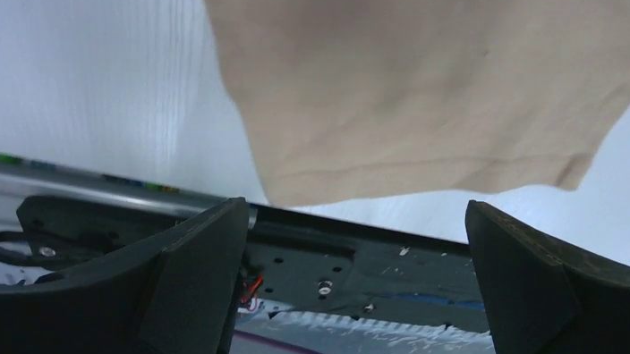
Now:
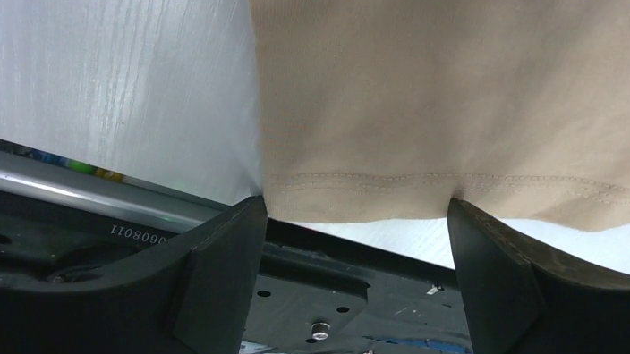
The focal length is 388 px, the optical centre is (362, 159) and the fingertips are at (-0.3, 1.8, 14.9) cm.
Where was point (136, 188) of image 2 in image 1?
[187, 196]
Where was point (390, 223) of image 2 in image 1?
[353, 202]
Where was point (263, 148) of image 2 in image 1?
[255, 161]
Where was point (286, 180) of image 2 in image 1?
[275, 180]
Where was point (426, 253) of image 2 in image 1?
[391, 224]
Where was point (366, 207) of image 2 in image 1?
[332, 192]
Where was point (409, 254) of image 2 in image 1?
[378, 225]
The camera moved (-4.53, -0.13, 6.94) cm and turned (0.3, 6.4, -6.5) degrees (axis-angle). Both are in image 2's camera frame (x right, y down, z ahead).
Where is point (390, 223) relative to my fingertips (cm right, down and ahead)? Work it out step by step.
Same point in image 1: (353, 202)
Lens distortion: small
Corrected for the turn = (353, 202) rotated by (-0.3, -6.4, 6.5) degrees = (304, 201)
Shift in x = 304 − 390 = -86 px
Pixels from centre = 304 − 362 = -58 px
Depth = (focal length × move right − pixels from centre × move ahead) ÷ shift = (388 × (-4.53) − (-58) × 6.94) ÷ (-86) = (-1757.64 − (-402.52)) ÷ (-86) = -1355.12 ÷ (-86) = 15.8 cm
Right of the camera = (x − centre x) × depth ÷ focal length = (390 − 362) × 15.8 ÷ 388 = 1.1 cm
Down from the camera = (y − centre y) × depth ÷ focal length = (223 − 159) × 15.8 ÷ 388 = 2.6 cm
Offset = (right, down, depth) − fingertips = (1.1, 2.6, 15.8) − (-0.3, 1.8, 14.9) = (1.4, 0.8, 0.9) cm
If I closed now, would that point be between the fingertips? maybe
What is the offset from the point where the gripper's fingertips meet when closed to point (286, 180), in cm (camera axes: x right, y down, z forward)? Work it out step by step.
Same point in image 1: (275, 180)
Lens distortion: small
Corrected for the turn = (275, 180) rotated by (-0.3, -6.4, 6.5) degrees = (226, 170)
Shift in x = 226 − 286 = -60 px
Pixels from centre = 226 − 362 = -136 px
Depth = (focal length × move right − pixels from centre × move ahead) ÷ shift = (388 × (-4.53) − (-136) × 6.94) ÷ (-60) = (-1757.64 − (-943.84)) ÷ (-60) = -813.8 ÷ (-60) = 13.6 cm
Right of the camera = (x − centre x) × depth ÷ focal length = (286 − 362) × 13.6 ÷ 388 = -2.7 cm
Down from the camera = (y − centre y) × depth ÷ focal length = (180 − 159) × 13.6 ÷ 388 = 0.7 cm
Offset = (right, down, depth) − fingertips = (-2.7, 0.7, 13.6) − (-0.3, 1.8, 14.9) = (-2.4, -1.1, -1.3) cm
If I closed now, would that point be between the fingertips? maybe
